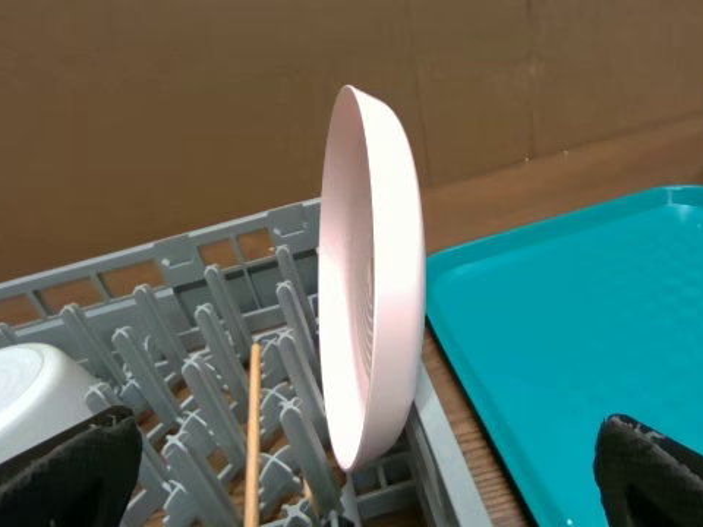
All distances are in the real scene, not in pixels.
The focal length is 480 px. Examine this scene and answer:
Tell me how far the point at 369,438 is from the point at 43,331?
0.326 m

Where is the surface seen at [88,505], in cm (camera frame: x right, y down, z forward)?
(-4.5, 4.2, 8.3)

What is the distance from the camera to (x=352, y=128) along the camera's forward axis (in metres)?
0.251

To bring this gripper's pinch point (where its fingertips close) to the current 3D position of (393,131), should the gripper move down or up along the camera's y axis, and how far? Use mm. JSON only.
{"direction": "up", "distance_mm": 84}

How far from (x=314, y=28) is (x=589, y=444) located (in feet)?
1.524

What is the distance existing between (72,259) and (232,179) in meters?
0.226

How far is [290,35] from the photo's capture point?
509 millimetres

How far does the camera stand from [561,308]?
0.359 m

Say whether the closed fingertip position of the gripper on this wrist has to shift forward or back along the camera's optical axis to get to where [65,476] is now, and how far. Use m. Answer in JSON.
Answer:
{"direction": "back", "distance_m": 0.021}

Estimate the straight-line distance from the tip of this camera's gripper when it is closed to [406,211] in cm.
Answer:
8.5

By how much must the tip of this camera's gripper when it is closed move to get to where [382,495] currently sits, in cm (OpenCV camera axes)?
(1.4, 8.8, 15.2)

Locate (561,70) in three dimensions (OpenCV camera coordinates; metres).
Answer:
(0.258, -0.236, 0.570)

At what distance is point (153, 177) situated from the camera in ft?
1.853

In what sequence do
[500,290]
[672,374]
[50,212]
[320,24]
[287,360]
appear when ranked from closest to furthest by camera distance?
[287,360] < [672,374] < [500,290] < [320,24] < [50,212]

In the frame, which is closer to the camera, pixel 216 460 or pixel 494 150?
pixel 216 460

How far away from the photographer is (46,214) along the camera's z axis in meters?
0.569

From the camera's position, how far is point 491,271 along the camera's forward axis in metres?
0.421

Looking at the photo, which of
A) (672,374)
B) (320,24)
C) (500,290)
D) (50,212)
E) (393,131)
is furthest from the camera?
(50,212)

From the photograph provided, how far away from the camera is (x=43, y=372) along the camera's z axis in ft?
0.904

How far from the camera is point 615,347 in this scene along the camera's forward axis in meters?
0.313

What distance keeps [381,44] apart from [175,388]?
0.410 metres

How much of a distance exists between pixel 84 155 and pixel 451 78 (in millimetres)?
429

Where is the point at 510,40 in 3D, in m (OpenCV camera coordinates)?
(0.185, -0.260, 0.544)

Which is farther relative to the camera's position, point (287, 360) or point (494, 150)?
point (494, 150)

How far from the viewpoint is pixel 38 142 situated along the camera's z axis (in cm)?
52.9

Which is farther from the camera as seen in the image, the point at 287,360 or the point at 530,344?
the point at 530,344

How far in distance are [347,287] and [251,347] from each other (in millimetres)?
123
